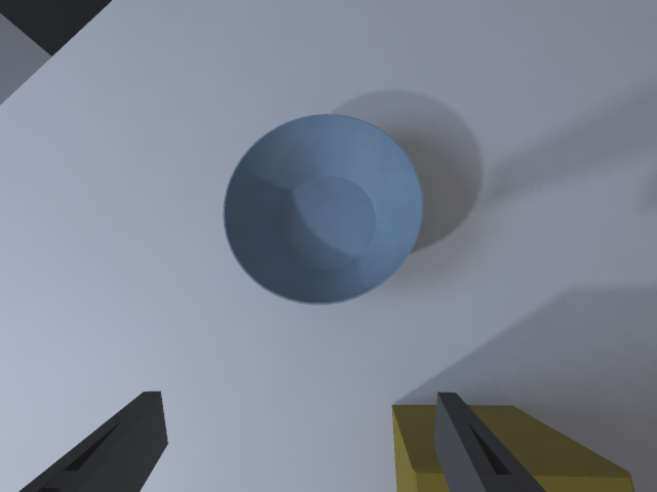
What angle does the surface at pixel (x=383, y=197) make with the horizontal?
50°
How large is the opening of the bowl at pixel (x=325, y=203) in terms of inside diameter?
11.2 centimeters
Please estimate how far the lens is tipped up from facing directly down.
14°
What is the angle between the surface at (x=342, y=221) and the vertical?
90°
